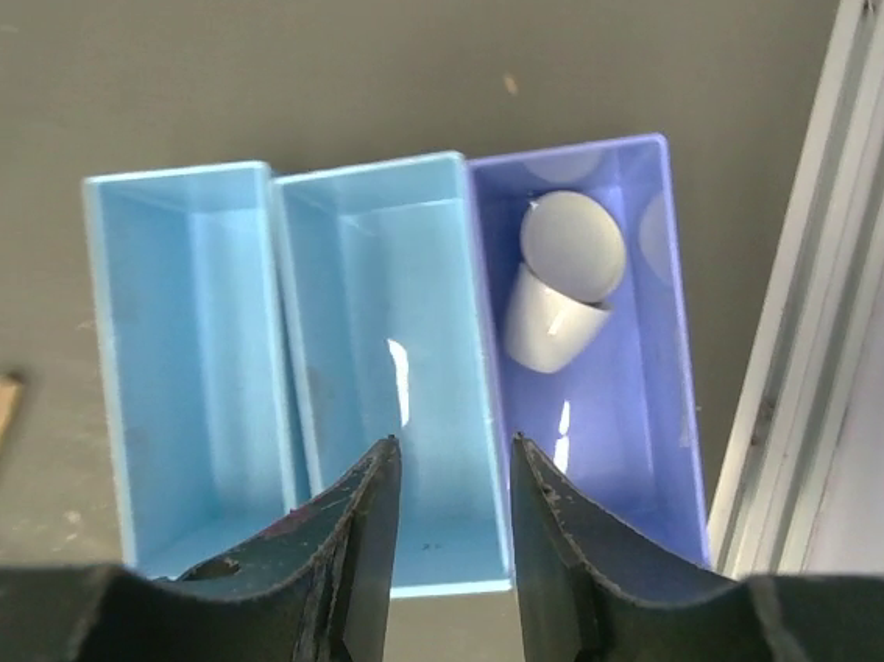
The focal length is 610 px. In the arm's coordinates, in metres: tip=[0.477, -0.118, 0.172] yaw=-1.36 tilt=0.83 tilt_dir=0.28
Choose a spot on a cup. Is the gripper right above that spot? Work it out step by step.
Cup: at (549, 326)
Going straight down, the gripper lands at: (482, 398)
Offset right in the image ~ 0.030 m
Offset up in the image ~ 0.035 m
Image right, in the arm's axes = (cos(yaw), sin(yaw)) = (cos(-1.36), sin(-1.36)) = (0.209, -0.978)
Image up, in the arm's axes = (-sin(yaw), cos(yaw)) = (0.978, 0.209)
Move = offset right * image right + offset up * image up = 0.030 * (0.209, -0.978) + 0.035 * (0.978, 0.209) = (0.041, -0.022) m
Target = tip + move = (0.477, -0.118) + (0.041, -0.022) = (0.518, -0.140) m
Length of the move = sqrt(0.041**2 + (-0.022)**2) = 0.047 m
Lined up (within 0.02 m)? 0.047 >= 0.02, so no
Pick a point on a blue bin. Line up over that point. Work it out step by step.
Blue bin: at (181, 254)
Going straight down, the gripper lands at: (482, 398)
Offset right in the image ~ -0.148 m
Offset up in the image ~ 0.069 m
Image right, in the arm's axes = (cos(yaw), sin(yaw)) = (cos(-1.36), sin(-1.36)) = (0.209, -0.978)
Image up, in the arm's axes = (-sin(yaw), cos(yaw)) = (0.978, 0.209)
Move = offset right * image right + offset up * image up = -0.148 * (0.209, -0.978) + 0.069 * (0.978, 0.209) = (0.037, 0.159) m
Target = tip + move = (0.477, -0.118) + (0.037, 0.159) = (0.514, 0.041) m
Length of the move = sqrt(0.037**2 + 0.159**2) = 0.163 m
Lined up before moving (within 0.02 m)? 0.163 >= 0.02, so no
